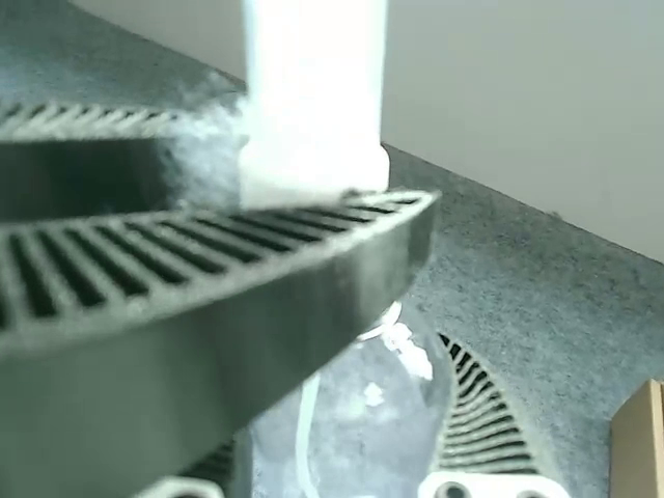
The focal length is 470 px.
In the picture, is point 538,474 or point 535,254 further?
point 535,254

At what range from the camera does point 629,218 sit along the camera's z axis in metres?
0.40

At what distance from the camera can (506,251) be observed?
0.38 m

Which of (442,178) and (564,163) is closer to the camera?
(564,163)

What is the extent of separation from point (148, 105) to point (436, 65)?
0.28 m

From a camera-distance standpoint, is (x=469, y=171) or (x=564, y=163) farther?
(x=469, y=171)

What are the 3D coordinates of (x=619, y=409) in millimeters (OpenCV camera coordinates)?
(156, 90, 266)

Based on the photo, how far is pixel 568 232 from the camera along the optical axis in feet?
1.36

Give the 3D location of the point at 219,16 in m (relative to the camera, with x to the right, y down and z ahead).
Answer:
(-0.132, -0.248, 0.498)

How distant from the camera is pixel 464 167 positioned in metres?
0.45

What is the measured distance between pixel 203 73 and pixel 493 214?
361mm

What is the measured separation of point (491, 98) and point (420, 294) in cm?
19.6

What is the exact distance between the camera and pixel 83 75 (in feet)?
1.61

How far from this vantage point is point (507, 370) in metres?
0.28

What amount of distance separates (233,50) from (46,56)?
0.678ft

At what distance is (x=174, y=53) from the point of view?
56.8 cm

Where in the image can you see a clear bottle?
(363, 416)

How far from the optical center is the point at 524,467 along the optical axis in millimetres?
76
